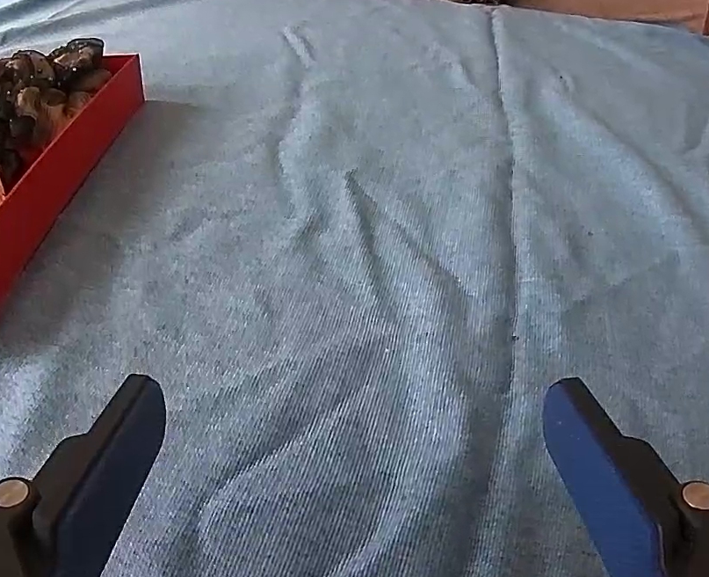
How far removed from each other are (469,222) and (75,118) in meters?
0.219

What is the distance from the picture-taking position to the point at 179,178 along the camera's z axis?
0.283 m

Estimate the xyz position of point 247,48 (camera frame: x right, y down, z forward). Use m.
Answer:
(-0.090, -0.197, 0.411)

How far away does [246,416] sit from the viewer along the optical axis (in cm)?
18.3

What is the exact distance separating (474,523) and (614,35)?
0.532m

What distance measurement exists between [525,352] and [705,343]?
0.090m

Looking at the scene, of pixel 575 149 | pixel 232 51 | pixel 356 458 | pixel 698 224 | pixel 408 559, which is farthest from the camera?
pixel 232 51

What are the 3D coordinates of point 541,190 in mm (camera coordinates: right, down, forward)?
(105, -53, 286)

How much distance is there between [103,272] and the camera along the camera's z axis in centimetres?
22.9

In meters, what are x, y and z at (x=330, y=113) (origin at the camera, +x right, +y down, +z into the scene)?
(-0.015, -0.113, 0.337)

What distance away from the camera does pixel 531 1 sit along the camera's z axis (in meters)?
0.551

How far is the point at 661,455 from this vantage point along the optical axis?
171mm

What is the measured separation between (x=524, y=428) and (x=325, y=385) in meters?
0.074

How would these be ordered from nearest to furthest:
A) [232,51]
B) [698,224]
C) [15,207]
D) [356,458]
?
[356,458]
[15,207]
[698,224]
[232,51]

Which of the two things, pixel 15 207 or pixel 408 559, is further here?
pixel 15 207

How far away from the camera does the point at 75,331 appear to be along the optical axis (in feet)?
0.664

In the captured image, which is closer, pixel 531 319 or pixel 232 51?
pixel 531 319

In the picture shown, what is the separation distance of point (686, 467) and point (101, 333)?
0.768 feet

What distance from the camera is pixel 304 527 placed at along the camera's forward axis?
0.156 metres

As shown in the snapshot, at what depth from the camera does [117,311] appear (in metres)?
0.213

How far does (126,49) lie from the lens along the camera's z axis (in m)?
0.411

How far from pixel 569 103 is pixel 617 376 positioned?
24.4cm

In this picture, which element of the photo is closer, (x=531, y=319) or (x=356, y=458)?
(x=356, y=458)
